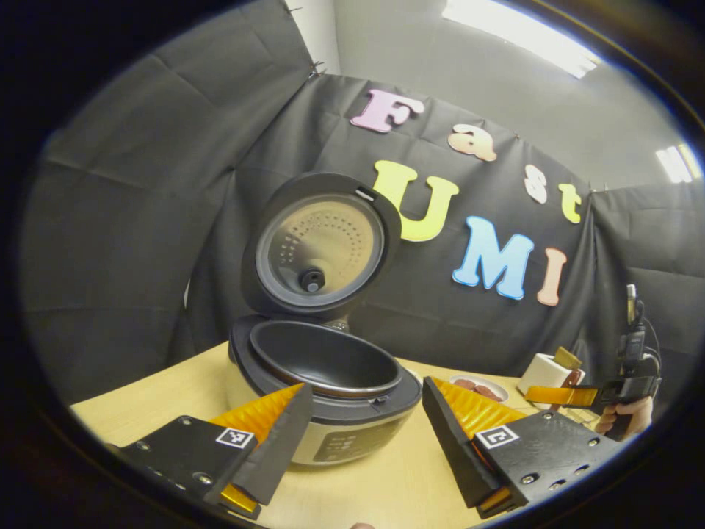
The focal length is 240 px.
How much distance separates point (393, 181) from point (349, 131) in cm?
34.0

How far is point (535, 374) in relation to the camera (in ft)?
1.750

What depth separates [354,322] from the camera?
0.828 m

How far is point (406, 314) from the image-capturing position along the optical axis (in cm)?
83.9

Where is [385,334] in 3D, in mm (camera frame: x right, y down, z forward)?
(123, 299, 835)

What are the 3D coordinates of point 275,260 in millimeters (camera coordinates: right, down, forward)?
(-113, -7, 328)

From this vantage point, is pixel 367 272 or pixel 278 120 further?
pixel 278 120

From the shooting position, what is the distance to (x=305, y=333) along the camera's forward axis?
0.372 metres

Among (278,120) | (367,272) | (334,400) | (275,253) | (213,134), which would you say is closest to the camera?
(334,400)

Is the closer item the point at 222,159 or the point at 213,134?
the point at 213,134

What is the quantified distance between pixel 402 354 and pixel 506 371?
59.3 cm

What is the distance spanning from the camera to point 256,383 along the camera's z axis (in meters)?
0.169

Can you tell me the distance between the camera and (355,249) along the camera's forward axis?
39.2cm

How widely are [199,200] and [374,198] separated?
62.2 cm

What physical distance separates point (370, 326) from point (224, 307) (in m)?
0.542

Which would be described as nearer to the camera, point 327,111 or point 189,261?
point 189,261

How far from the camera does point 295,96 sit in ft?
2.773

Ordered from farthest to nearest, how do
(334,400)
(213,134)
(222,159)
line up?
(222,159) → (213,134) → (334,400)

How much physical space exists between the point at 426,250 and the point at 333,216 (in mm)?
595

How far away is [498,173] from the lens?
890 millimetres

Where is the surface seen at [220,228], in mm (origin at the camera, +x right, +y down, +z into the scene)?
(-479, -149, 744)

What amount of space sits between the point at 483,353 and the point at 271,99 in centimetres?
159.3

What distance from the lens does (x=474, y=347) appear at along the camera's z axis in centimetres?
84.9
